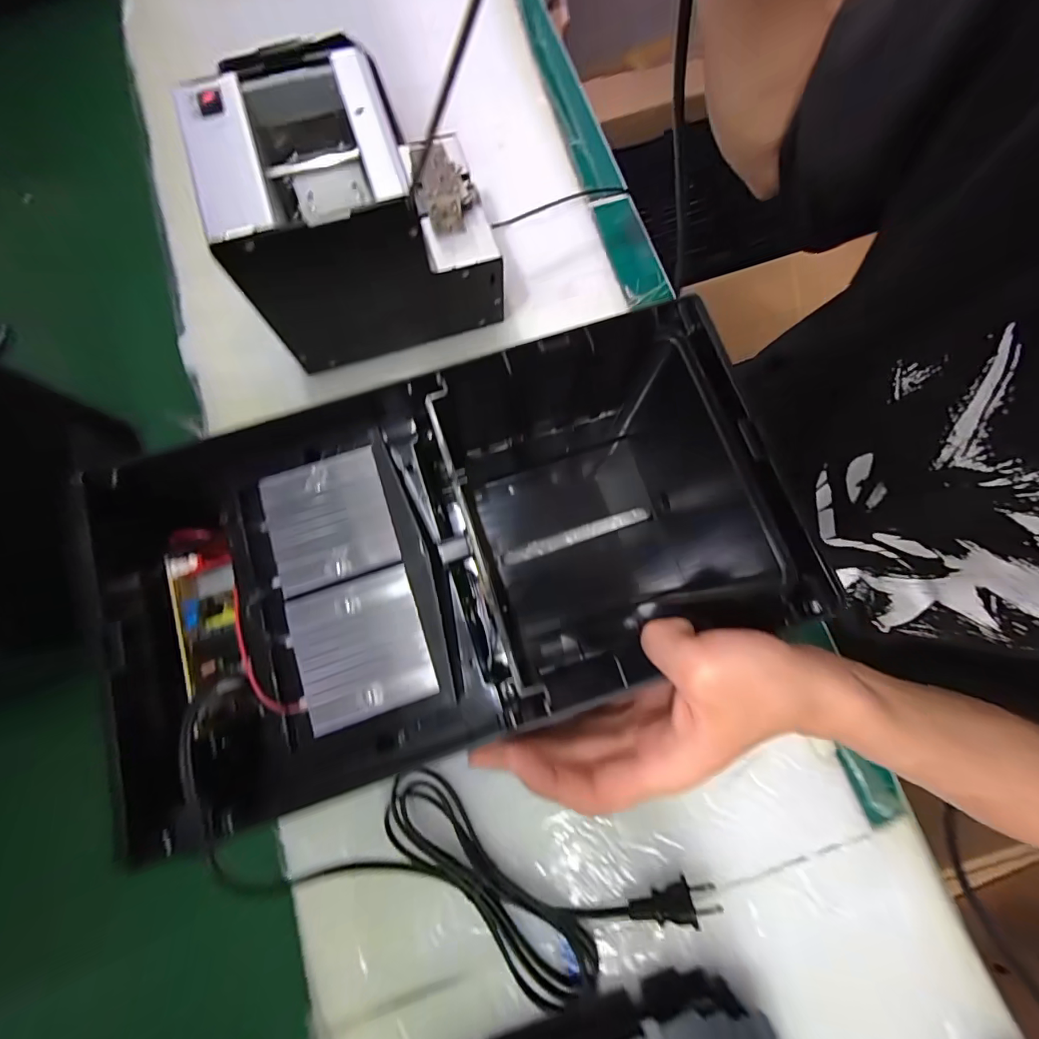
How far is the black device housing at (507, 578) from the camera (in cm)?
29.2
